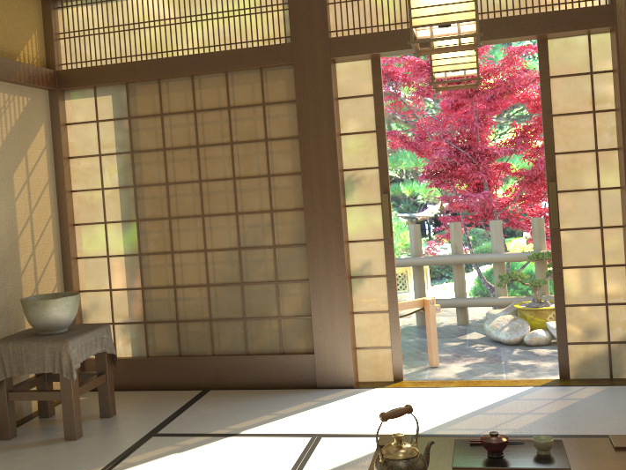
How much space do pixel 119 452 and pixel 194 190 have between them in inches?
78.5

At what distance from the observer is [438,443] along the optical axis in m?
3.09

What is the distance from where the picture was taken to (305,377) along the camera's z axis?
5.45 meters

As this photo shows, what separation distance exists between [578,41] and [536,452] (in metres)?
3.12

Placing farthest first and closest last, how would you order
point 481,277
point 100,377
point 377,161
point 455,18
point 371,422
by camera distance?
1. point 481,277
2. point 377,161
3. point 100,377
4. point 371,422
5. point 455,18

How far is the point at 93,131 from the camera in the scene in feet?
18.7

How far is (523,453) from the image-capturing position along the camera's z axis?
290 centimetres

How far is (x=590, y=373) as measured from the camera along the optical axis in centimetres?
521

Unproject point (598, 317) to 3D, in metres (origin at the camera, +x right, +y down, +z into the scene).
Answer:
(1.86, 0.54, 5.17)

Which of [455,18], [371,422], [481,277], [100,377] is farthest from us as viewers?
[481,277]

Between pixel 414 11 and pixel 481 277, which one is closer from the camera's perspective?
pixel 414 11

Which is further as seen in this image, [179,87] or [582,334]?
[179,87]

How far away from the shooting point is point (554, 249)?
5189 mm

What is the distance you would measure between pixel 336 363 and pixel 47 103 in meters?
2.80

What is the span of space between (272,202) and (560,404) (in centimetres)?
226

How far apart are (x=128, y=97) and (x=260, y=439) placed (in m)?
2.69

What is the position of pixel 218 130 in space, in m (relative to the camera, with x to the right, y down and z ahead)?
(-0.67, -0.74, 5.50)

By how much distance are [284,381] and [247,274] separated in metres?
0.79

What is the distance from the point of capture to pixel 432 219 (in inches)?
449

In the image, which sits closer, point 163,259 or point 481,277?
point 163,259

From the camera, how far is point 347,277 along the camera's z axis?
5.33 metres

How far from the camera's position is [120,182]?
5684 mm

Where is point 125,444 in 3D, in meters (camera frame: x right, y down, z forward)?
(-1.06, 1.18, 4.42)
